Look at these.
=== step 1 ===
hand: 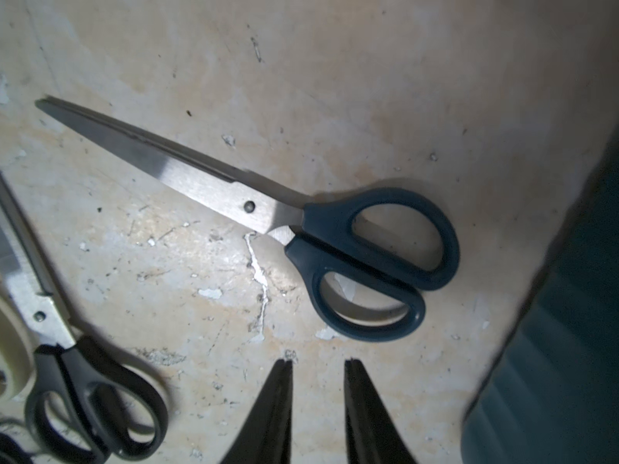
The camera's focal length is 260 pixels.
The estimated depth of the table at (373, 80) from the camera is 9.5cm.
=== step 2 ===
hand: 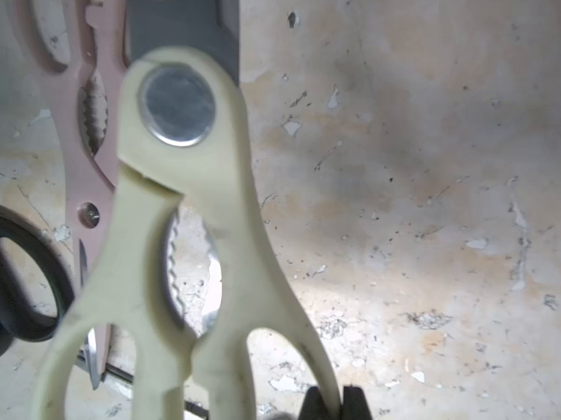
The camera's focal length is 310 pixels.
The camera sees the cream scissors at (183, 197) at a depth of 7.8cm.
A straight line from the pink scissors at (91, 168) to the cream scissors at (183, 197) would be 12.0cm long.
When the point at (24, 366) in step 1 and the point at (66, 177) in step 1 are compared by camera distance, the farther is the point at (24, 366) in step 1.
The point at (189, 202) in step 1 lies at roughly 10.9cm from the camera.
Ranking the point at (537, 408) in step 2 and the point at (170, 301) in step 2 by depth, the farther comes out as the point at (537, 408) in step 2.
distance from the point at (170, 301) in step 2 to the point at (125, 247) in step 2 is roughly 1.7cm
